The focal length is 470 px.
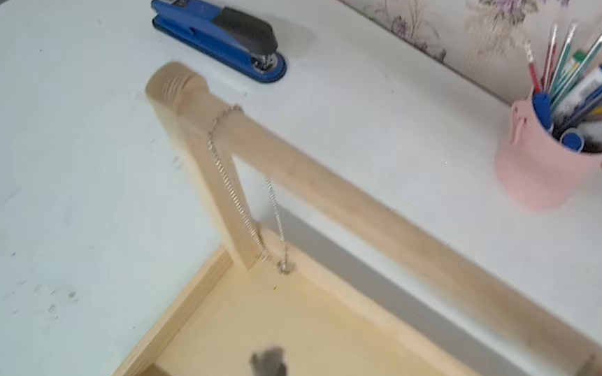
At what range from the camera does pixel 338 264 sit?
457 millimetres

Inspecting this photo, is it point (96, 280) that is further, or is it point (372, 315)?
point (96, 280)

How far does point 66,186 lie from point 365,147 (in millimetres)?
276

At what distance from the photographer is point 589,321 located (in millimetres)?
419

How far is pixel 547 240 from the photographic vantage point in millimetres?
452

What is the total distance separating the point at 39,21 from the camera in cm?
58.2

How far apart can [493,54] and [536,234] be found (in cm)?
20.2

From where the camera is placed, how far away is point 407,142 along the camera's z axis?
0.505m

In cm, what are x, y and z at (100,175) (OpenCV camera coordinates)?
(-17.7, -1.6, 50.4)

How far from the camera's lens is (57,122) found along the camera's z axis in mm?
530

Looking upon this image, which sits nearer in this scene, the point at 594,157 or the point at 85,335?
the point at 594,157

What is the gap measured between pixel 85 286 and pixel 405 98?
0.340 meters

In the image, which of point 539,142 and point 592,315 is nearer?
point 539,142

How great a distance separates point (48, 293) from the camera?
1.520 feet

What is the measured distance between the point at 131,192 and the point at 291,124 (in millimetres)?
158

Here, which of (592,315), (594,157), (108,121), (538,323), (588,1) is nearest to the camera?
(538,323)

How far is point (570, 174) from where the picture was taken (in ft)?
1.279

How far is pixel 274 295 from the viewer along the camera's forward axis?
448 millimetres

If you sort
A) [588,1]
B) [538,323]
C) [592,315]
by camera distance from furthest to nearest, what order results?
[592,315] > [588,1] > [538,323]

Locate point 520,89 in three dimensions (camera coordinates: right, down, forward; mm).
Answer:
(264, -109, 519)

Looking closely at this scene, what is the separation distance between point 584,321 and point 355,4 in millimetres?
439

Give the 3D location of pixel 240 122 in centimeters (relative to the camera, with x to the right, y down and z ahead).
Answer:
(-2.6, -2.9, 23.2)

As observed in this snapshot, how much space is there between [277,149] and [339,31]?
1.260 ft
